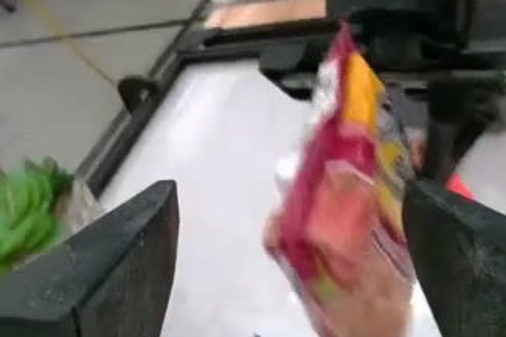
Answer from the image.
Question: Find: distance between gripper tips and the packet seen at <350, 219>.
[A] 0.078 m [B] 0.163 m
Answer: [A]

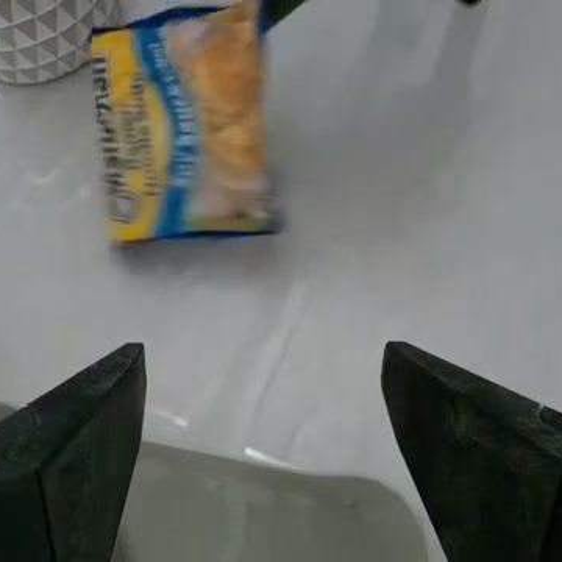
Question: Find: distance between gripper tips and the grey tray seen at <233, 484>.
[A] 0.115 m [B] 0.163 m
Answer: [B]

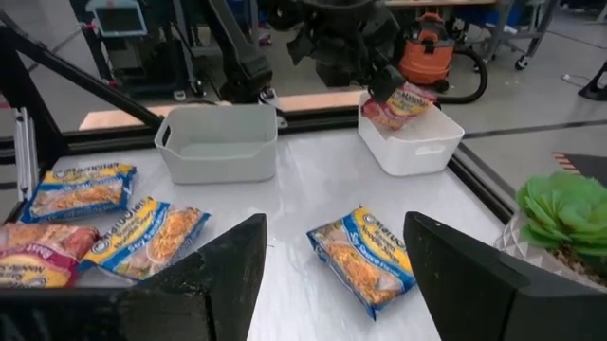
Question: Find: distance between gripper tips and the blue-and-yellow packet.
[A] 0.289 m [B] 0.501 m [C] 0.870 m
Answer: [A]

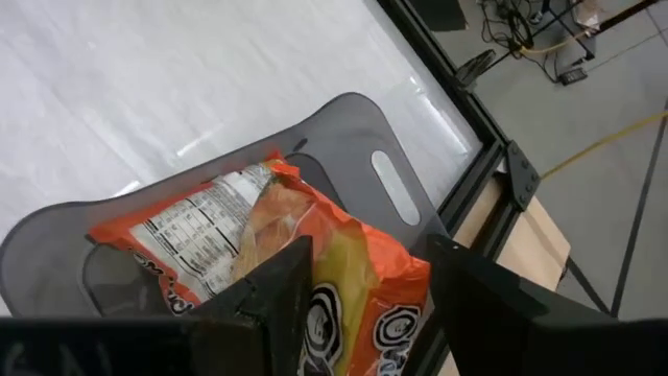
Question: Find: distance between gripper tips and the orange-red noodle packet seen at <312, 251>.
Answer: 0.022 m

